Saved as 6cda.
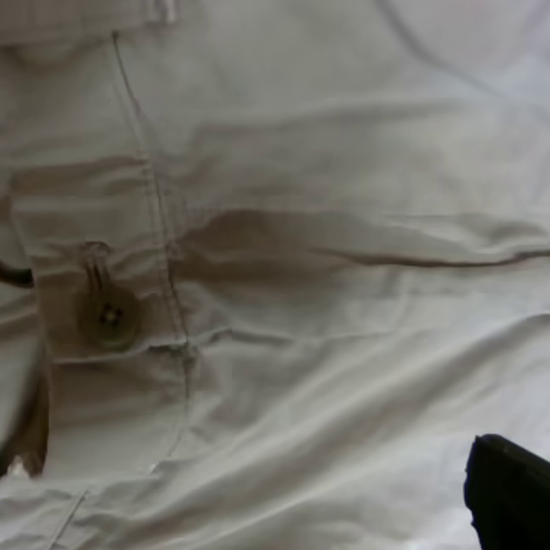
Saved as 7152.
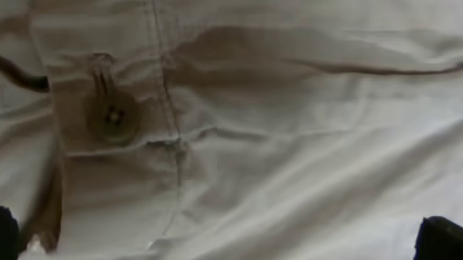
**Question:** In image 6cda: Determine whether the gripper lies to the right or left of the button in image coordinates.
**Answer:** right

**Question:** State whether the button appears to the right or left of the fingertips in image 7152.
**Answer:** left

